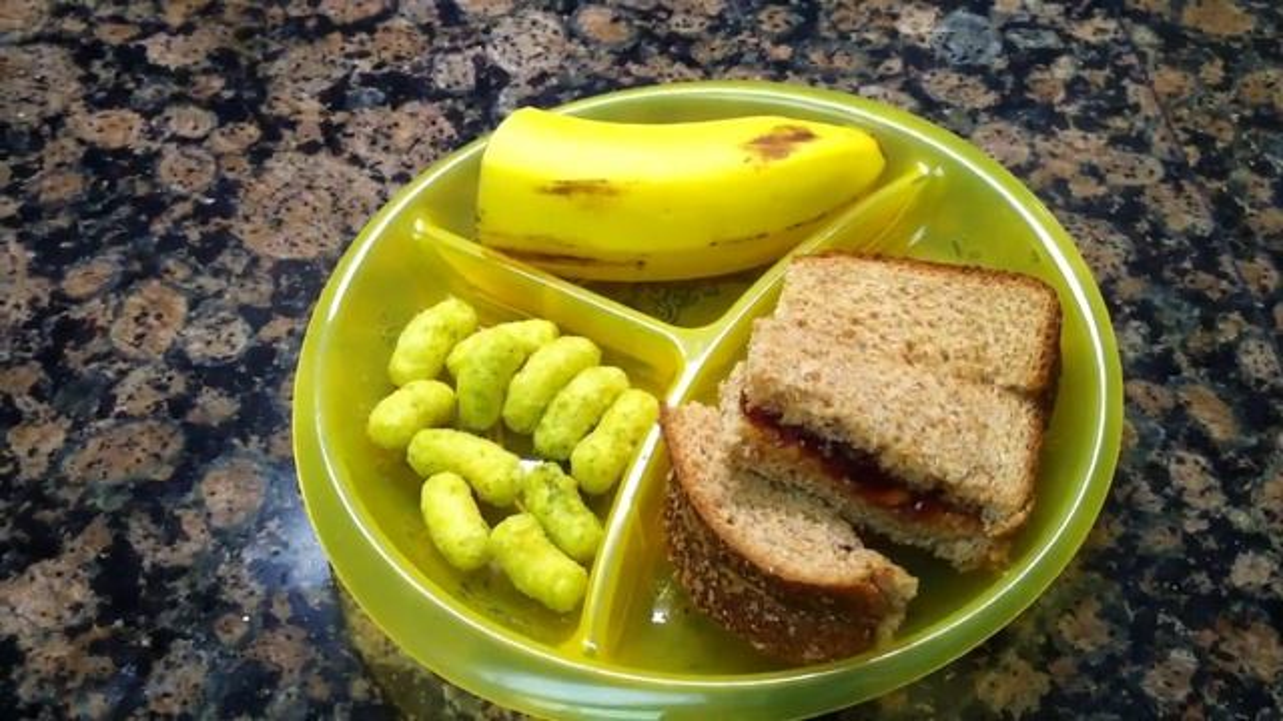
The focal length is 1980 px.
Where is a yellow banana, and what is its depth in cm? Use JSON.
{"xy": [662, 193], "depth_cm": 51.0}
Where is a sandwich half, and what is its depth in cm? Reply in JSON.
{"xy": [905, 399], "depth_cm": 46.9}
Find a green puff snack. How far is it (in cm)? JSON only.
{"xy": [468, 463], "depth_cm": 48.2}
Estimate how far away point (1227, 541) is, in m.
0.489
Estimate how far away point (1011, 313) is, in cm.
49.1
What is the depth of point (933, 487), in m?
0.461
